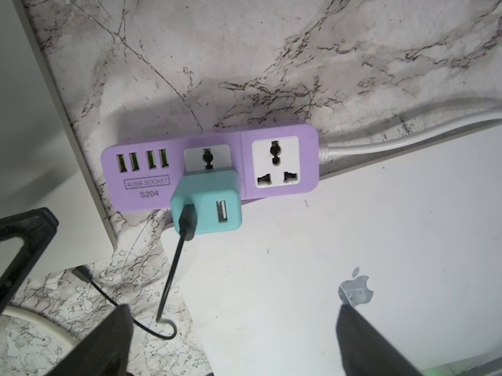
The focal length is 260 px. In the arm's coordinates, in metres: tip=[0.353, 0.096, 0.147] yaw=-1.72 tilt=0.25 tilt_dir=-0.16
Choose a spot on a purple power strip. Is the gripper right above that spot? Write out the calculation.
Purple power strip: pixel (116, 189)
Spot straight below the gripper: (238, 210)
Gap right in the image ≈ -0.092 m
Gap up in the image ≈ 0.022 m
Image right, in the arm's axes = (cos(yaw), sin(yaw)) = (cos(-1.72), sin(-1.72)) = (-0.149, -0.989)
Image up, in the arm's axes = (-sin(yaw), cos(yaw)) = (0.989, -0.149)
Move = gap right × image right + gap up × image up = -0.092 × (-0.149, -0.989) + 0.022 × (0.989, -0.149) = (0.035, 0.088) m
Goal = tip + move = (0.353, 0.096) + (0.035, 0.088) = (0.388, 0.184) m
Length of the move = √(0.035² + 0.088²) = 0.095 m
Lined up (within 0.02 m)? 0.095 ≥ 0.02, so no
